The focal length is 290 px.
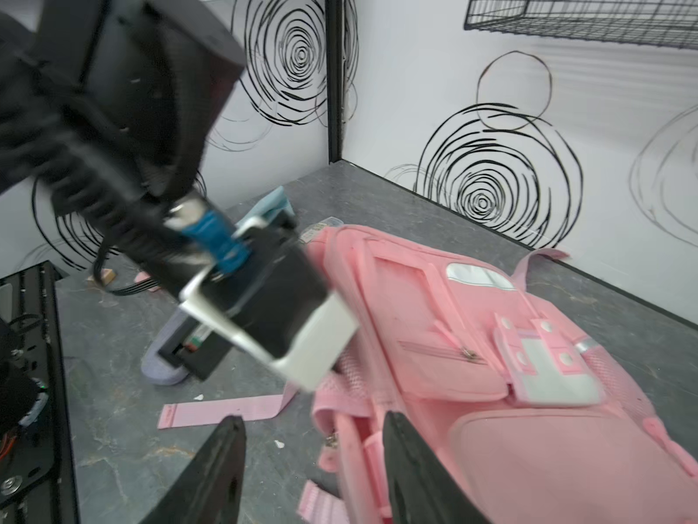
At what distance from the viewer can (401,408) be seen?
18.8 centimetres

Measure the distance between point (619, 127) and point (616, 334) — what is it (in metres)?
0.272

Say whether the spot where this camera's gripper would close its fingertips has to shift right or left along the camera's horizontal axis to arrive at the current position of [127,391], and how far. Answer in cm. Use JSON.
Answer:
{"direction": "left", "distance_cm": 27.2}

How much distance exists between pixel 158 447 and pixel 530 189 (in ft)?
2.245

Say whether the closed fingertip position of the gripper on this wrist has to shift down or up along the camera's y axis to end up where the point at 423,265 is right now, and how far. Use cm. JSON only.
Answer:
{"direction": "up", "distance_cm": 4.6}

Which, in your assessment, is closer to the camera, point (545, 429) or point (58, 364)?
point (545, 429)

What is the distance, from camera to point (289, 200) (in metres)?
0.679

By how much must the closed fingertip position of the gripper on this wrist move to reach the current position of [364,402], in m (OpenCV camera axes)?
(0.022, 0.030, 0.088)

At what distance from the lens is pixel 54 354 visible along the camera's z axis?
369 millimetres

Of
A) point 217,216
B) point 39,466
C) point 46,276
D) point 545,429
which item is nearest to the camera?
point 217,216

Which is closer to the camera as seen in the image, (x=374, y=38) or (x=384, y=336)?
(x=384, y=336)

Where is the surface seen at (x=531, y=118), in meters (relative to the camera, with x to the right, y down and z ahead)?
(0.303, -0.227, 0.536)

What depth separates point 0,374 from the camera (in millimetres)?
268

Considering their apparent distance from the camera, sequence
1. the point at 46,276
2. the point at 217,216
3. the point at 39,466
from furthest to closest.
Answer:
the point at 46,276 > the point at 39,466 > the point at 217,216

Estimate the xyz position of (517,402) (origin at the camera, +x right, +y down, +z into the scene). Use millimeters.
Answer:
(139, 111, 266)

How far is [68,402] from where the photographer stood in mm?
328

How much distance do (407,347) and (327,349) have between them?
0.145m

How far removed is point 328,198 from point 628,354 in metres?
0.547

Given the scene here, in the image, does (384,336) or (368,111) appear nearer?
(384,336)

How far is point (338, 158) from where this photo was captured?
0.890m

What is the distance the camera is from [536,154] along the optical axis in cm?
55.2

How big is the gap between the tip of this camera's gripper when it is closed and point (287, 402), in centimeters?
28.4

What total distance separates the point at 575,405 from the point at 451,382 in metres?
0.135

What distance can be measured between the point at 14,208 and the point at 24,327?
203 mm

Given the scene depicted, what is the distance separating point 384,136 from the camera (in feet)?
2.526

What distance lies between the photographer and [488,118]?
58.3cm

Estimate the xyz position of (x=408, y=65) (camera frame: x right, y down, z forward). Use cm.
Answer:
(12.5, -39.8, 65.0)
